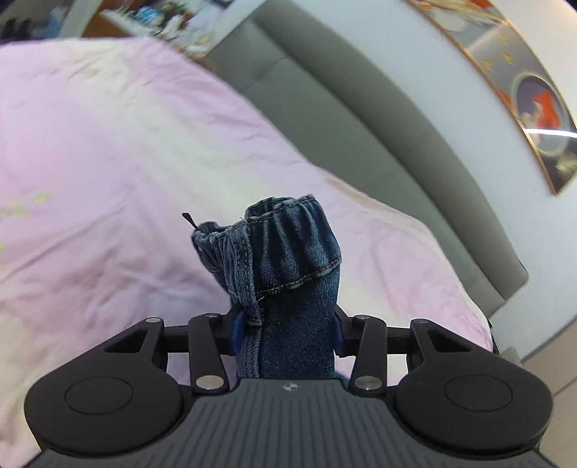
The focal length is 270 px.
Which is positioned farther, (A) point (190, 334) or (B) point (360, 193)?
(B) point (360, 193)

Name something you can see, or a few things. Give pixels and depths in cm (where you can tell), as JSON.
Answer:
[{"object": "grey padded headboard", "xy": [343, 107], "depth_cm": 94.1}, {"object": "jeans", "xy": [284, 259], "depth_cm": 13.3}, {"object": "bed", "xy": [108, 162], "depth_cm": 27.9}, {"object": "cluttered shelf", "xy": [162, 21]}]

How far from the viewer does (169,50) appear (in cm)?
52.7

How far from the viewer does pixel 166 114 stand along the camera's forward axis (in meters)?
0.433

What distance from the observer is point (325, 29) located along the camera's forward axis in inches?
34.61

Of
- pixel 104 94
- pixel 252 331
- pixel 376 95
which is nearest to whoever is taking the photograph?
pixel 252 331

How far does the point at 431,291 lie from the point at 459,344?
2.643 feet

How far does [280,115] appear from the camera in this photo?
36.23 inches

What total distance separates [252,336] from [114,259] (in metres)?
0.186

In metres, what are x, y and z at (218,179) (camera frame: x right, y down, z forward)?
(-0.118, -0.101, 0.434)

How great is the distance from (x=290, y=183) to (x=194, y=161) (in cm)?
24.9

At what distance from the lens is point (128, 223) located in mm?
261

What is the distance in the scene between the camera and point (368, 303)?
53.7cm

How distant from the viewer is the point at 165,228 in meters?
0.298

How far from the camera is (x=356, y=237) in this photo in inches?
27.75

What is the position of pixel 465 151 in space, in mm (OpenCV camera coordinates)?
(819, -410, 1001)

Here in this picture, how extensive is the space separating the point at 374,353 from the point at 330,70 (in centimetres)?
110.5
